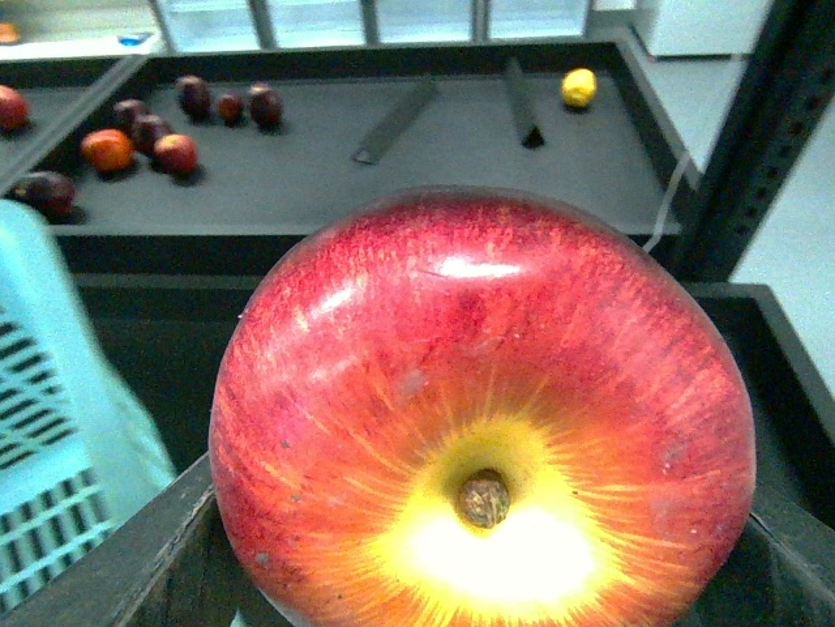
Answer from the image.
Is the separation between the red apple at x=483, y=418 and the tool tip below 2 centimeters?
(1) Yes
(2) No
(2)
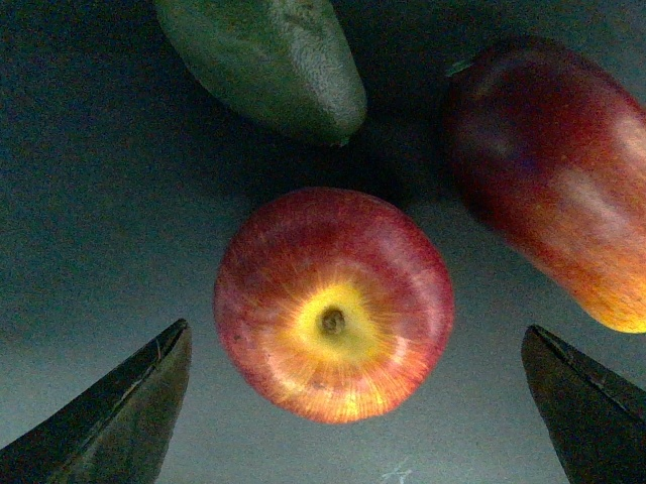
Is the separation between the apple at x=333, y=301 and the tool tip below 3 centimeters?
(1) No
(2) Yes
(2)
